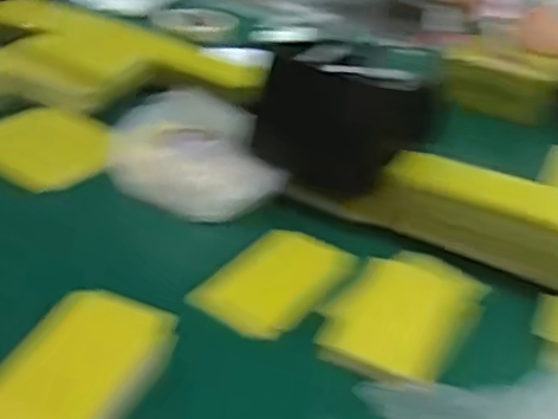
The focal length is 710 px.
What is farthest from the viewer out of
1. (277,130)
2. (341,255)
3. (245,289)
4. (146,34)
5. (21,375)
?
(146,34)

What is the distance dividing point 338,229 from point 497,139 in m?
0.432

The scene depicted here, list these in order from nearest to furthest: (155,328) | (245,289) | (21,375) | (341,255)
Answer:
(21,375), (155,328), (245,289), (341,255)

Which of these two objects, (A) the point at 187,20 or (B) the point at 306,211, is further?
(A) the point at 187,20

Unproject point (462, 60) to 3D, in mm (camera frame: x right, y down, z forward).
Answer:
(245, -199, 968)

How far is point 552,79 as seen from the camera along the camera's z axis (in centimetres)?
104.3

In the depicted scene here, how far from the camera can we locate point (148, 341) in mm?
484

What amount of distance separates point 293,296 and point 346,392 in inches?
4.30

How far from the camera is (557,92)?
1054 mm

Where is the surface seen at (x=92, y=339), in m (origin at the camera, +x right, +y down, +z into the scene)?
(-0.123, 0.085, 0.457)

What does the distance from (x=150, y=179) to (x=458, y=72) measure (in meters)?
0.494

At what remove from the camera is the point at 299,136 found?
2.465 feet

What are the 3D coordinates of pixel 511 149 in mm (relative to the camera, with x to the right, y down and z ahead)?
(333, -86, 1045)

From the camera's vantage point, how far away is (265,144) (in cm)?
73.5

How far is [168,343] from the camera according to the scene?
49.5 centimetres

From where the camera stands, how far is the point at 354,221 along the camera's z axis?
0.736m

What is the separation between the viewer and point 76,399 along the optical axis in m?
0.436

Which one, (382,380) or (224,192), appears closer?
(382,380)

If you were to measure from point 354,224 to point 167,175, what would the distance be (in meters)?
0.199

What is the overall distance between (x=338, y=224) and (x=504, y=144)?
1.396 feet

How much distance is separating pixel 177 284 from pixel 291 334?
12.2 centimetres

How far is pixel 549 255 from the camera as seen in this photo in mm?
697

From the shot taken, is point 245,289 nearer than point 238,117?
Yes
